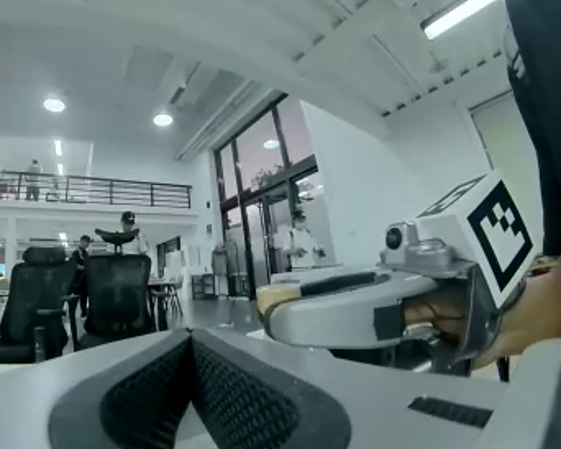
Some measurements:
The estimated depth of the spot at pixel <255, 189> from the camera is 632.7cm.
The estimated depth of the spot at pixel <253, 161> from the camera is 642.3cm.
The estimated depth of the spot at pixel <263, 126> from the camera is 610.7cm.
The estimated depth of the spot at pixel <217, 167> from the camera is 743.1cm.
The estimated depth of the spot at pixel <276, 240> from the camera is 593.1cm.
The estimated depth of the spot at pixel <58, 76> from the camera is 345.2cm.
